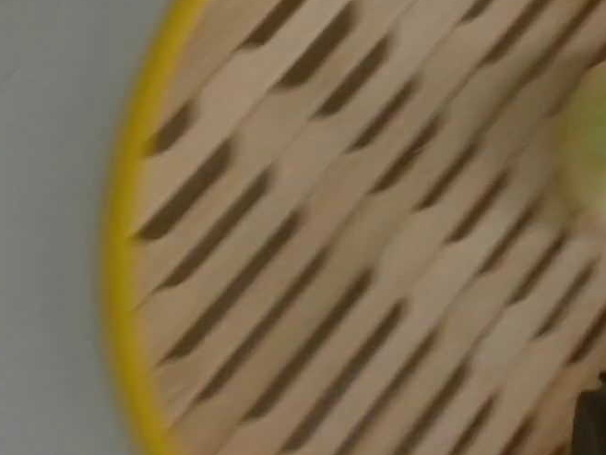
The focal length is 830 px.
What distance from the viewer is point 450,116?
0.792 feet

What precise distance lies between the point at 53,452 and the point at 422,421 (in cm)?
10.6

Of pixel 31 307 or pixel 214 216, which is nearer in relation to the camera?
pixel 214 216

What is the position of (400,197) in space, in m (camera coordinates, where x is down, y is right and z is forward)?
(-0.009, 0.028, 0.238)

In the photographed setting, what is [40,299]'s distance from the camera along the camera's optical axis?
0.250 meters

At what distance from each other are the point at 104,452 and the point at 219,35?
0.124m

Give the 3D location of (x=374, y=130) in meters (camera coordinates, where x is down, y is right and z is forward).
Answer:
(-0.028, 0.021, 0.238)

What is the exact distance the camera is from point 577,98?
248 millimetres

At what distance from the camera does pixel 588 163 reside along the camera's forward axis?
0.819 ft

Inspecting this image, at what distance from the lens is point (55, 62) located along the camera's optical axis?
0.843 feet

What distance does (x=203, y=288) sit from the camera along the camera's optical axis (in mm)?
223

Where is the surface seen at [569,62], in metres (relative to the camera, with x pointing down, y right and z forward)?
(-0.051, 0.082, 0.250)

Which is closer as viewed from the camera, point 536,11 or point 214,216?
point 214,216

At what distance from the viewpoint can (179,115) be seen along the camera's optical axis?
223 millimetres

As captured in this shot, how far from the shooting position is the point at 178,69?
0.220 metres

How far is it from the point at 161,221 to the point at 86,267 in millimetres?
43

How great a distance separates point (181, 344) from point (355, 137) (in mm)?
75

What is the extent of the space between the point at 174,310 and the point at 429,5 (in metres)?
0.113

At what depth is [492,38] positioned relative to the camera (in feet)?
0.807

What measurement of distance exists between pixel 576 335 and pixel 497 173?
5.5cm
